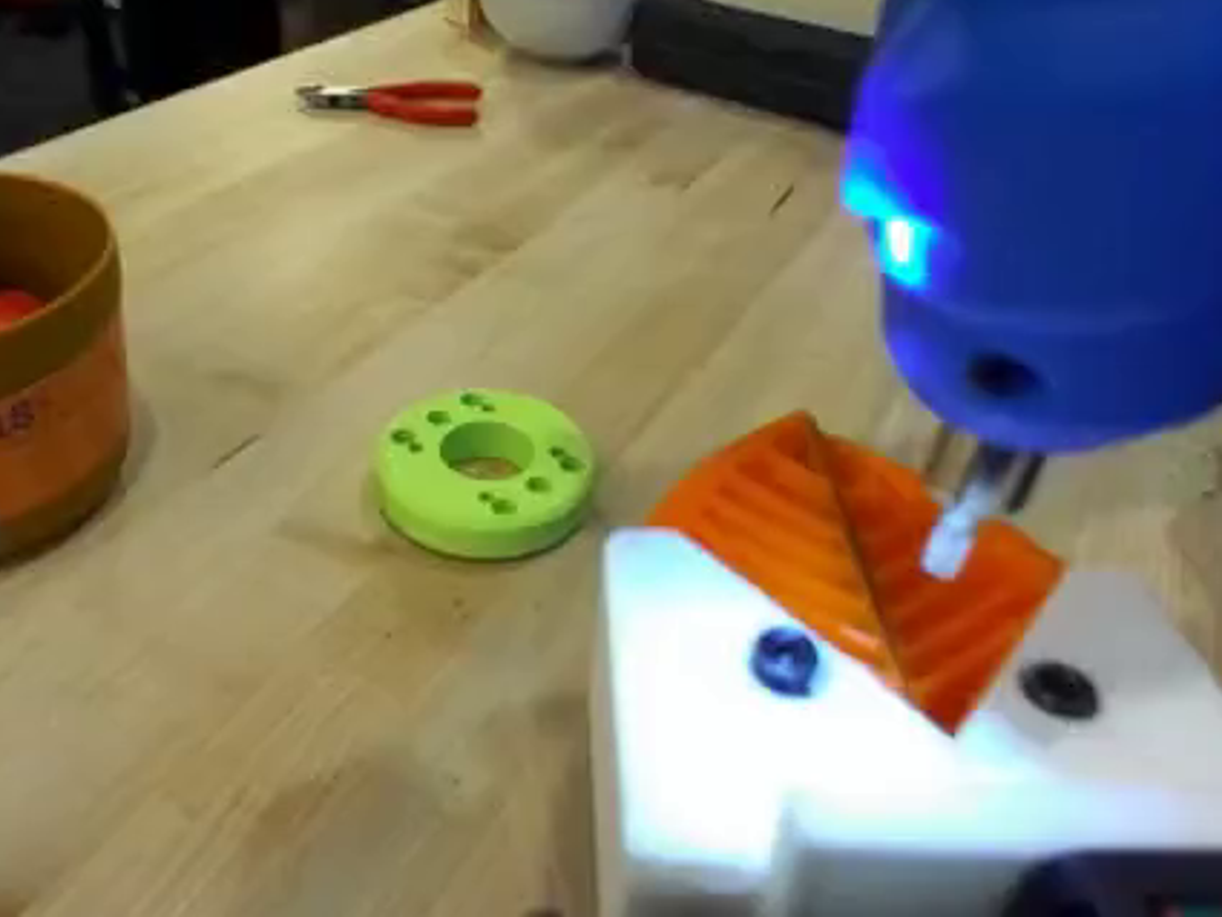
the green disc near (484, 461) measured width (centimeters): 8.5
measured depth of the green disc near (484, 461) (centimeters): 44.1
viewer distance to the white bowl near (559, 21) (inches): 32.5
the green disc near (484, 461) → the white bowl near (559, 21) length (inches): 19.9
